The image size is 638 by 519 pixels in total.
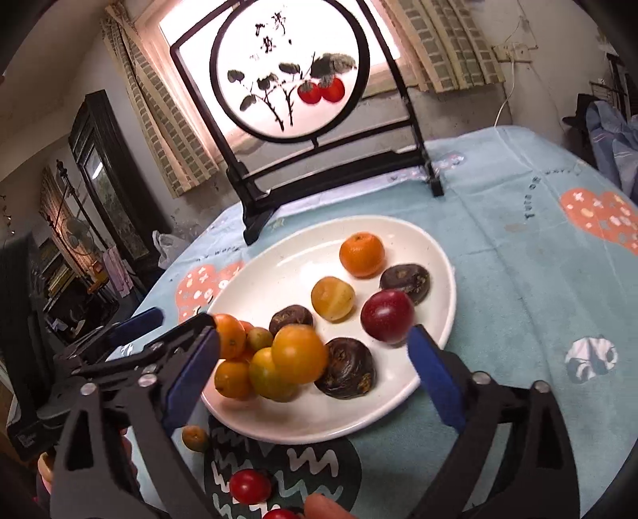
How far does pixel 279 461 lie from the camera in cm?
13.5

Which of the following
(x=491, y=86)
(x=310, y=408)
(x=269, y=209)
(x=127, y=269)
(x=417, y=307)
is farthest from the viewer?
(x=127, y=269)

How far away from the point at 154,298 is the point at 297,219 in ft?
1.09

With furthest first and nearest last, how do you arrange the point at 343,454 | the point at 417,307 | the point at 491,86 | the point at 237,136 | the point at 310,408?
1. the point at 237,136
2. the point at 491,86
3. the point at 417,307
4. the point at 310,408
5. the point at 343,454

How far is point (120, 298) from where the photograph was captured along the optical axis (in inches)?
63.92

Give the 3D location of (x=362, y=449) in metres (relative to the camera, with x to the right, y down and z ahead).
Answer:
(0.031, 0.123, 0.124)

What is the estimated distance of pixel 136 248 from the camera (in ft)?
4.64

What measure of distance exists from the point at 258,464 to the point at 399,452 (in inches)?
4.16

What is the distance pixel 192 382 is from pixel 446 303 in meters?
0.16

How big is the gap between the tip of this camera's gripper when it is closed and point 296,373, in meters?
0.04

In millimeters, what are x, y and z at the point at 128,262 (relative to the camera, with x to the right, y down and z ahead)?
(-1486, 16, 1529)

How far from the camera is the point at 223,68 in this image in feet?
1.08

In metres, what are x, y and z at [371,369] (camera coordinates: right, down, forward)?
(0.036, 0.070, 0.146)

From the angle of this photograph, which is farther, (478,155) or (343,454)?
(478,155)

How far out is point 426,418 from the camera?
0.403ft

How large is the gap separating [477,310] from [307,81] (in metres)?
0.38

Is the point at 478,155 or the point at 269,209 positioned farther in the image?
the point at 269,209

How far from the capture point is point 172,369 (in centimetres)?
7.3

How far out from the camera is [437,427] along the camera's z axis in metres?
0.11

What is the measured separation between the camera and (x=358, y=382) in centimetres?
14.2

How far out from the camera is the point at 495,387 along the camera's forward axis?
6.0 centimetres

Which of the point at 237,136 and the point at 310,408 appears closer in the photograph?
the point at 310,408

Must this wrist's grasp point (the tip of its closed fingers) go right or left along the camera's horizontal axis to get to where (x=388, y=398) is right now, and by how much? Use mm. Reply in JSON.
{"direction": "right", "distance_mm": 42}

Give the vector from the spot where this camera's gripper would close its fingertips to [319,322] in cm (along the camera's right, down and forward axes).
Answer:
(0.2, 2.1, 9.5)

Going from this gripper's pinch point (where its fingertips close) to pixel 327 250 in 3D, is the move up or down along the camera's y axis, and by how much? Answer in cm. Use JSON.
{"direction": "up", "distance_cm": 5.0}

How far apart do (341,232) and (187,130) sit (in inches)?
42.72

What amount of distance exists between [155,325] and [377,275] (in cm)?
22.0
